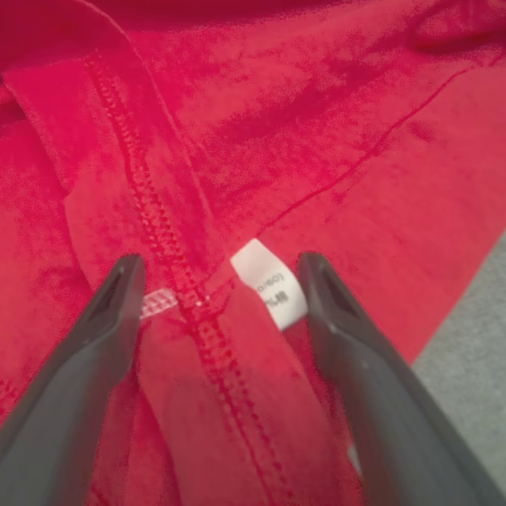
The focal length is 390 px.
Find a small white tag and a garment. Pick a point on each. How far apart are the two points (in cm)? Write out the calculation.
Small white tag: at (264, 273), depth: about 10.8 cm
Garment: at (172, 94), depth: about 12.6 cm
Offset in the image plane: about 6.3 cm
Depth offset = 12.6 - 10.8 = 1.8 cm
Straight-line distance = sqrt(offset in the image plane^2 + depth offset^2) = sqrt(6.3^2 + 1.8^2) = 6.6 cm
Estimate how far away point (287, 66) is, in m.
0.12
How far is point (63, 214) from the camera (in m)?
0.12
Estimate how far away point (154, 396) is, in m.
0.10
